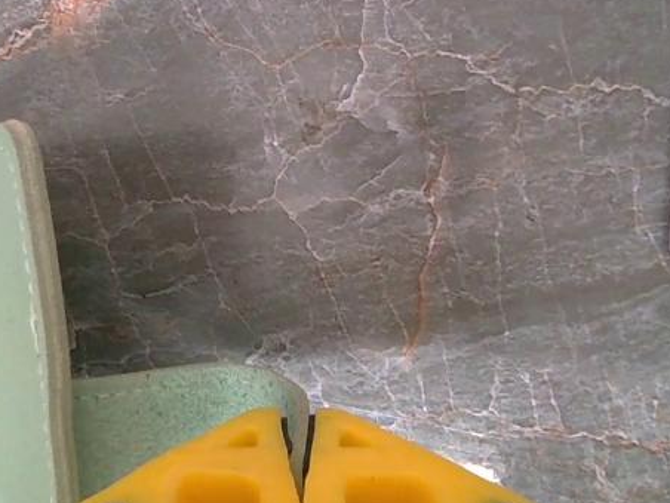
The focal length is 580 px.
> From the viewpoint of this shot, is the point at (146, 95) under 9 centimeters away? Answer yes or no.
no
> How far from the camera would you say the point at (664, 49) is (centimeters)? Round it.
11 centimeters
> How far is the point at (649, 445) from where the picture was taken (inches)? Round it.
5 inches
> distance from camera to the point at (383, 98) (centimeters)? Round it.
11 centimeters
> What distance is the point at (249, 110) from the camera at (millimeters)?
118 millimeters
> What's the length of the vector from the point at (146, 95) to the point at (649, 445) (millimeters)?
127 millimeters
